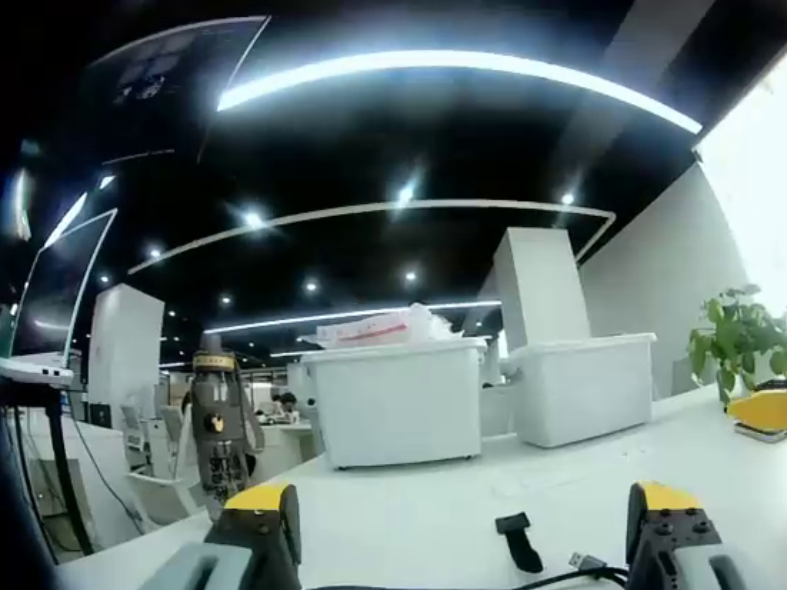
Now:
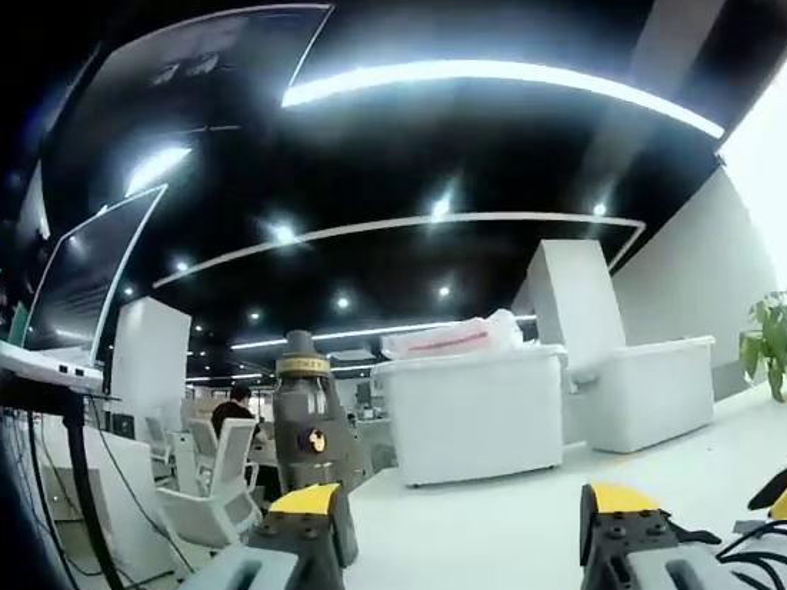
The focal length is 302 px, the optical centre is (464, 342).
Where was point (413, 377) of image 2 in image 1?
[337, 367]
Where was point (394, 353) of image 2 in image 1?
[326, 343]
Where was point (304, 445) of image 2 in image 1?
[209, 426]
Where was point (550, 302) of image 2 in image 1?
[514, 290]
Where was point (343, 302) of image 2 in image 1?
[312, 286]
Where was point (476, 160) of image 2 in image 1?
[436, 149]
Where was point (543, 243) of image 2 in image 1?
[509, 231]
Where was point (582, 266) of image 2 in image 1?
[548, 255]
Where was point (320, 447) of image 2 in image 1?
[220, 428]
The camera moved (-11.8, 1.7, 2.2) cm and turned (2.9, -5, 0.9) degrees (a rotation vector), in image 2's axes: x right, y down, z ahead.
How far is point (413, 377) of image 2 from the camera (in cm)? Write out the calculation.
Same point in image 1: (337, 367)
Lens distortion: too large to triangulate
Depth by eye: about 61.2 cm
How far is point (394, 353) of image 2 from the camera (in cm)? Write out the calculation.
Same point in image 1: (326, 343)
Lens distortion: too large to triangulate
Depth by eye: about 73.3 cm
